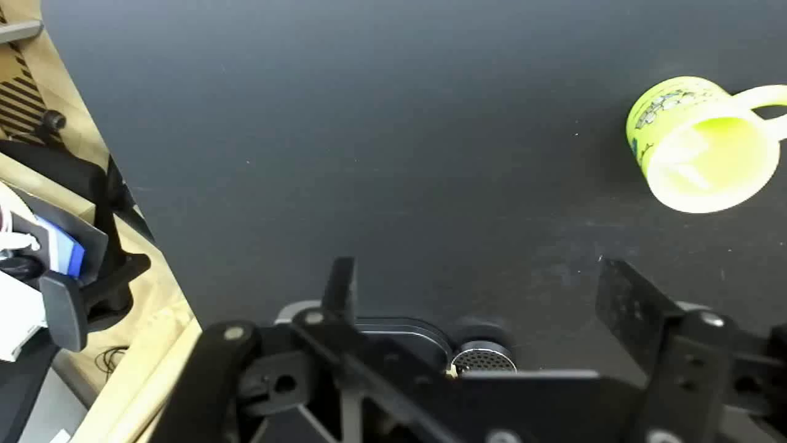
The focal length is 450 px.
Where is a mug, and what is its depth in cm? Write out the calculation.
Location: (698, 147)
Opposite edges: (706, 79), (706, 213)
Span in pixels = 213 - 79 = 134 px
Real span ≈ 11.5 cm
Depth = focal length · real span / span in pixels = 450 · 11.5 / 134 = 38.6 cm
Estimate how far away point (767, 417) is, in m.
0.112
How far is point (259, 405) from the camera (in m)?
0.112
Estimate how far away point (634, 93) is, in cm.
41.7
